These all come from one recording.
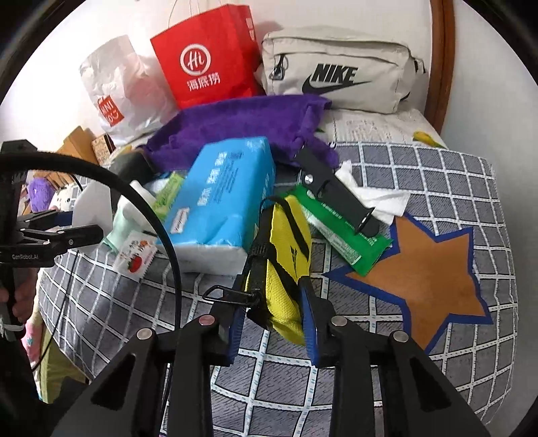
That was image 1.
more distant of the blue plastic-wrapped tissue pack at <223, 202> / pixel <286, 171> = Pixel <286, 171>
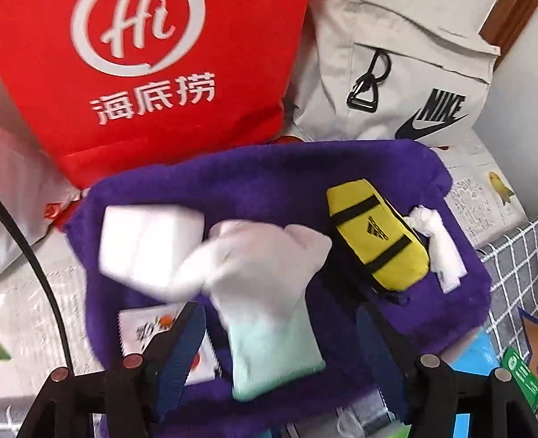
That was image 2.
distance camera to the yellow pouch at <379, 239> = 21.9 cm
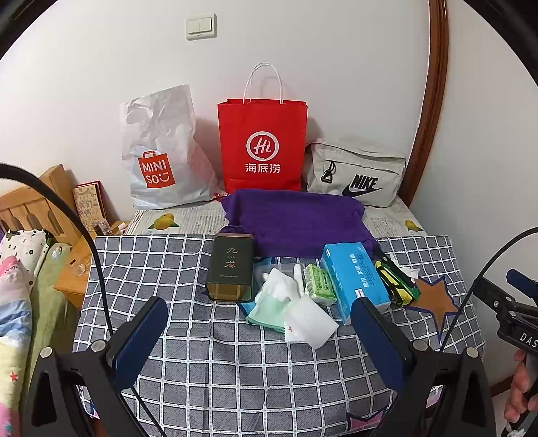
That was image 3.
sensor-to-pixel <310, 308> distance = 32.3 cm
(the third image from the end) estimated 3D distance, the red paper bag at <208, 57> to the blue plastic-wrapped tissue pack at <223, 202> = 39.6 cm
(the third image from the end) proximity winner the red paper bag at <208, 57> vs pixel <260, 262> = Pixel <260, 262>
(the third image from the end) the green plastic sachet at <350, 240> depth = 20.4 cm
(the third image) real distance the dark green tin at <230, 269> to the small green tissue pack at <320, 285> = 16.0 cm
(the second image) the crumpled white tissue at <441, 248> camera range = 22.3 cm
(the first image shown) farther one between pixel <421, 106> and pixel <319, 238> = Pixel <421, 106>
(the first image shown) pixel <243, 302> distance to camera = 9.3 cm
